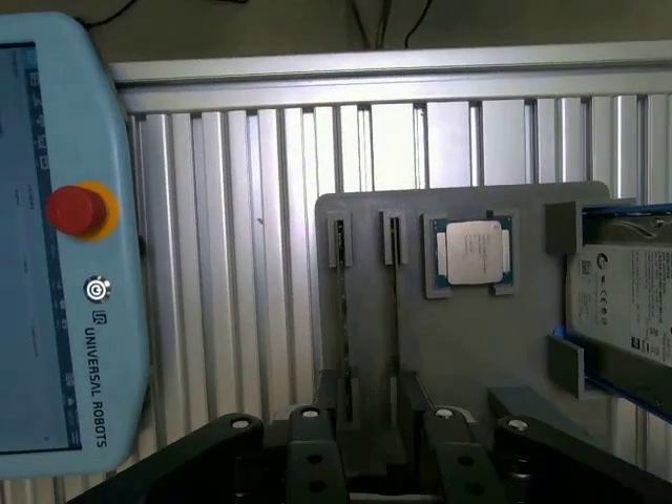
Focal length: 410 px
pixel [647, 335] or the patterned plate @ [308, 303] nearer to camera Patterned plate not found
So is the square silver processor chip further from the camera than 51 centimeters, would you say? No
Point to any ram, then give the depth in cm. [344, 316], 29.1 centimeters
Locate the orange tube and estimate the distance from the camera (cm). Can't see any orange tube
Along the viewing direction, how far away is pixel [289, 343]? Approximately 30.4 centimeters
